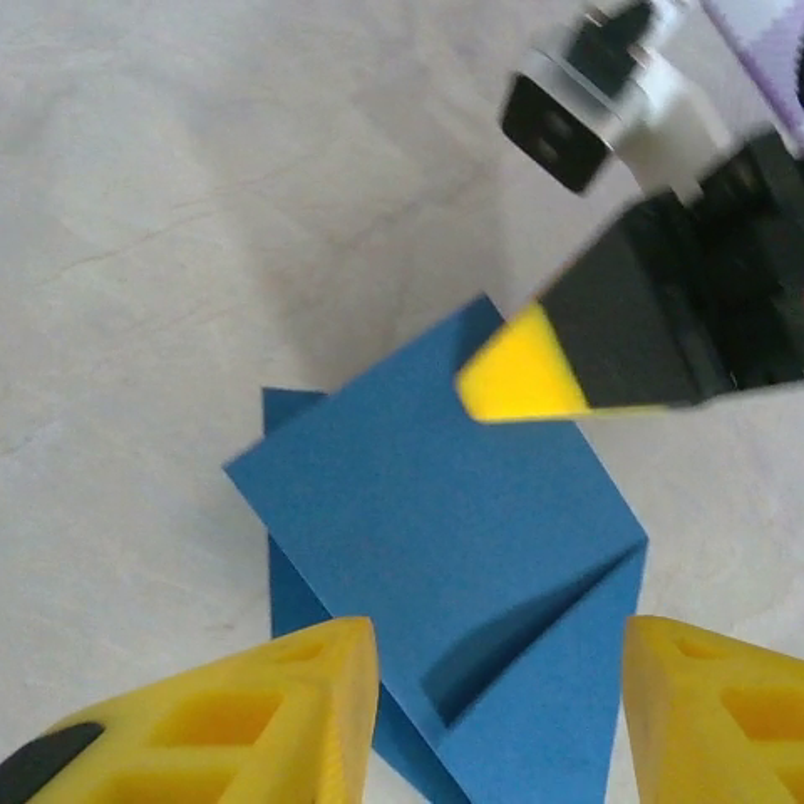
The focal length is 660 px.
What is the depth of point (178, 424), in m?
0.213
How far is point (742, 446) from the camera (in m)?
0.365
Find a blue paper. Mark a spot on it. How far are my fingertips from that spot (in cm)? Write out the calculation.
Where the fingertips would meet: at (498, 653), depth: about 9.3 cm
Blue paper: at (489, 545), depth: about 20.1 cm
Ahead = object depth - fingertip depth = 20.1 - 9.3 = 10.8 cm
Right of the fingertips: about -0.2 cm
Down from the fingertips: about 0.8 cm
Distance = sqrt(ahead^2 + right^2 + down^2) = sqrt(10.8^2 + (-0.2)^2 + 0.8^2) = 10.8 cm
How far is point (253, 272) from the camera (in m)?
0.248
